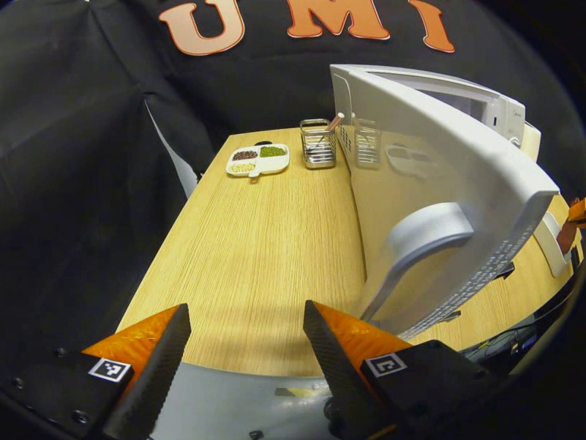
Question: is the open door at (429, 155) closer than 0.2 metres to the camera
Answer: yes

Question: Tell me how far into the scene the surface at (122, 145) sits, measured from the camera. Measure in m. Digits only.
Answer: 0.620

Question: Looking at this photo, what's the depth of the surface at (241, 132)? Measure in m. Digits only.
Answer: 0.896

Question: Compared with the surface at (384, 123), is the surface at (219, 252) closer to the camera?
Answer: no

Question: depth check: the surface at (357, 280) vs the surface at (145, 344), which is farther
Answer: surface at (357, 280)

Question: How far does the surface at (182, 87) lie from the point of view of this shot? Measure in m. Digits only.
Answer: 0.741

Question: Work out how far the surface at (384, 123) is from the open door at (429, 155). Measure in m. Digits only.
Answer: 0.113

